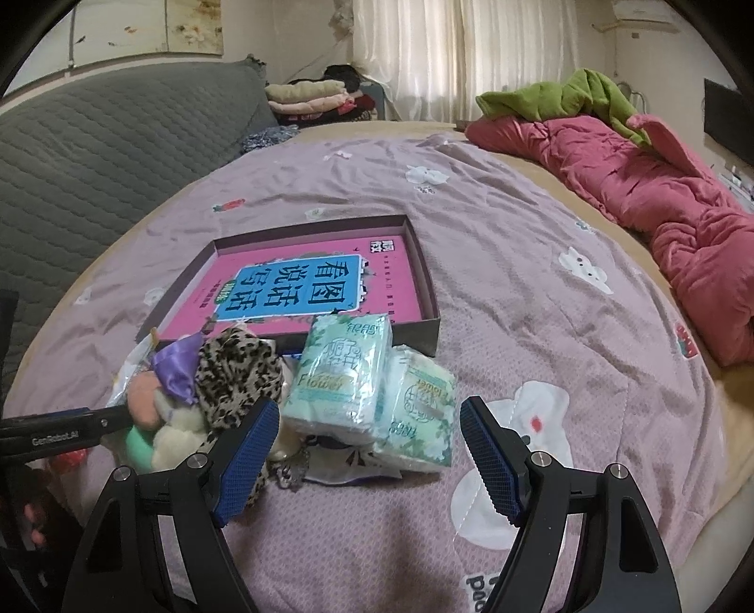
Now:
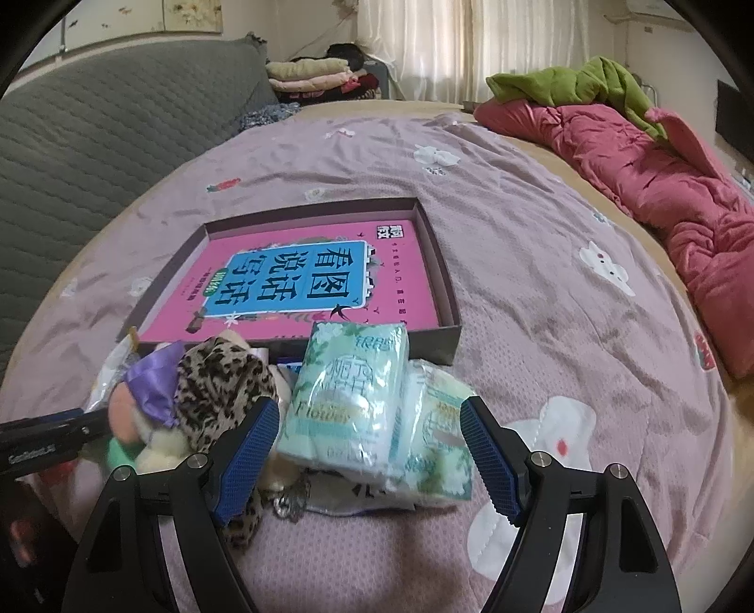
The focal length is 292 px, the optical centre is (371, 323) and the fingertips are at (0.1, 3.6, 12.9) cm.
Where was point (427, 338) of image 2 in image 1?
[410, 330]
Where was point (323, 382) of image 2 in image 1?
[321, 359]
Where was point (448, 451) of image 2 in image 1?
[427, 420]
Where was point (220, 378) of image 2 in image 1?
[235, 360]
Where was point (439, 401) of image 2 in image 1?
[419, 378]
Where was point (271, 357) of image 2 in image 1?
[278, 348]
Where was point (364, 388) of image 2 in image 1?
[354, 363]
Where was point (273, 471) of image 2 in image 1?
[278, 441]
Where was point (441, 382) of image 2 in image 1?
[421, 364]
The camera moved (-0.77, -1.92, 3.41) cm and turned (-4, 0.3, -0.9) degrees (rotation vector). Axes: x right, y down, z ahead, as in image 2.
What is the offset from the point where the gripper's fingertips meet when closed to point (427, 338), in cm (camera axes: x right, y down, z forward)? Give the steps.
Same point in image 1: (410, 330)
Lens distortion: small
Without the rotation = (410, 330) rotated by (4, -0.3, 0.9) degrees = (409, 310)
Disparity in y = 310 - 338 = -28 px
Pixels from centre = 310 - 323 = -13 px
Depth = (focal length · move down - pixels from centre · move ahead) / disparity = (292 · (-1.92) - (-13) · 3.41) / (-28) = (-560.64 - (-44.33)) / (-28) = -516.31 / (-28) = 18.4 cm
Right of the camera = (x - centre x) · depth / focal length = (427 - 371) · 18.4 / 292 = 3.5 cm
Down from the camera = (y - centre y) · depth / focal length = (338 - 323) · 18.4 / 292 = 0.9 cm
Offset = (right, down, depth) - fingertips = (3.5, 0.9, 18.4) - (0.1, 3.6, 12.9) = (3.4, -2.7, 5.5) cm
Between the fingers? no
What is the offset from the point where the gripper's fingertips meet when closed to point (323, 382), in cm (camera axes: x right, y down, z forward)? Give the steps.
Same point in image 1: (321, 359)
Lens distortion: small
Without the rotation = (321, 359) rotated by (4, -0.3, 0.9) degrees = (319, 338)
Disparity in y = 338 - 382 = -44 px
Pixels from centre = 338 - 323 = 15 px
Depth = (focal length · move down - pixels from centre · move ahead) / disparity = (292 · (-1.92) - 15 · 3.41) / (-44) = (-560.64 - 51.15) / (-44) = -611.79 / (-44) = 13.9 cm
Right of the camera = (x - centre x) · depth / focal length = (323 - 371) · 13.9 / 292 = -2.3 cm
Down from the camera = (y - centre y) · depth / focal length = (382 - 323) · 13.9 / 292 = 2.8 cm
Offset = (right, down, depth) - fingertips = (-2.3, 2.8, 13.9) - (0.1, 3.6, 12.9) = (-2.4, -0.8, 1.0) cm
Between the fingers? maybe
